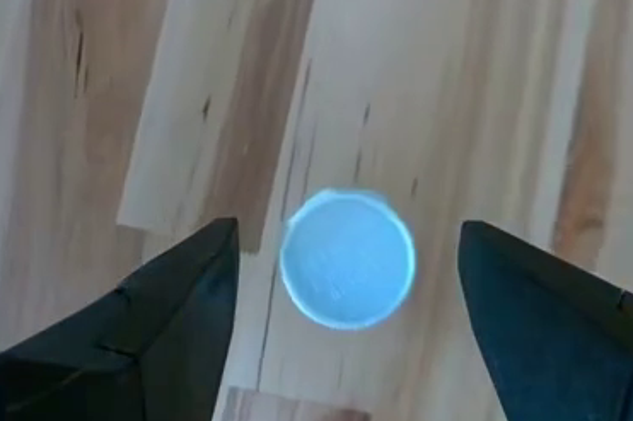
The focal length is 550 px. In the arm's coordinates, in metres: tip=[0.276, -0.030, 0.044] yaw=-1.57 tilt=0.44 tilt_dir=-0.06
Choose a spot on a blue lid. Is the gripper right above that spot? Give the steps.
Blue lid: at (347, 258)
Spot straight below the gripper: (360, 247)
Offset right in the image ≈ -0.003 m
Offset up in the image ≈ -0.002 m
Image right, in the arm's axes = (cos(yaw), sin(yaw)) = (cos(-1.57), sin(-1.57)) = (0.001, -1.000)
Image up, in the arm's axes = (-sin(yaw), cos(yaw)) = (1.000, 0.001)
Move = offset right × image right + offset up × image up = -0.003 × (0.001, -1.000) + (-0.002) × (1.000, 0.001) = (-0.002, 0.003) m
Target = tip + move = (0.276, -0.030) + (-0.002, 0.003) = (0.274, -0.027) m
Length of the move = √((-0.002)² + 0.003²) = 0.004 m
Lined up (within 0.02 m)? 0.004 < 0.02, so yes
